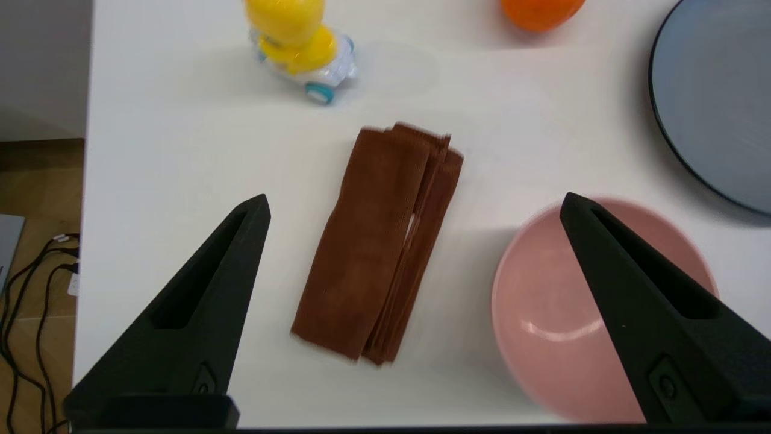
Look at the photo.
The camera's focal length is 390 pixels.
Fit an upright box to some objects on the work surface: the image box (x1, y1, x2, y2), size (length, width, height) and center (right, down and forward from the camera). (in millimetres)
1. brown folded cloth: [292, 124, 462, 364]; [176, 83, 48]; [-5, 17, 304] mm

